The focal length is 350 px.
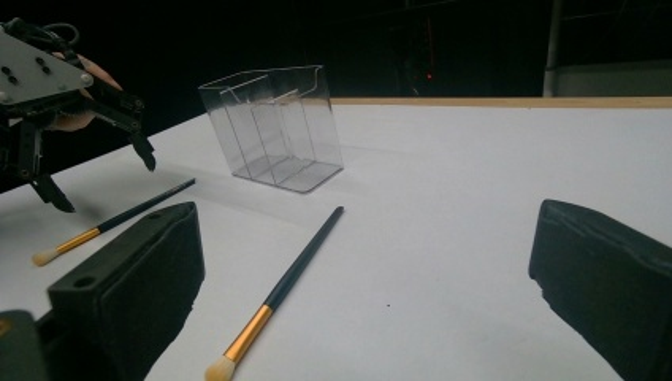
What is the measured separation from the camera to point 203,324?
0.201m

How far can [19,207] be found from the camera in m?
0.431

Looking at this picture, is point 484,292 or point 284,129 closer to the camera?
point 484,292

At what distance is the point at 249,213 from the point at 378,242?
0.127m

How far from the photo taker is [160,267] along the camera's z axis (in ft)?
0.229

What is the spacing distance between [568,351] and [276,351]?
0.134 m

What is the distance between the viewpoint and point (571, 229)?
74 millimetres

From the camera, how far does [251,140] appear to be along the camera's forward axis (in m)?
0.328

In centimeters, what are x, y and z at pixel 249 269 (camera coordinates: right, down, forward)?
(-5.9, 5.4, 23.8)

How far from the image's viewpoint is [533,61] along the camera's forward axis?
1.477 m

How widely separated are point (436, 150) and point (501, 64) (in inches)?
59.22

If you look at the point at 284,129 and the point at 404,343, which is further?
the point at 284,129

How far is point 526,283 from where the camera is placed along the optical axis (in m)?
0.181

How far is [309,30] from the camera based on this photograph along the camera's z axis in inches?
58.02

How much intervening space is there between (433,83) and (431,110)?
5.358 feet

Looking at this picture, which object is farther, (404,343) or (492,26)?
(492,26)

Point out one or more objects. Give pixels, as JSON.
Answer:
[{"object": "clear box", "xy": [273, 129]}]

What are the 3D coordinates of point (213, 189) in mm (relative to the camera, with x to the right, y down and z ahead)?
(-130, -2, 369)
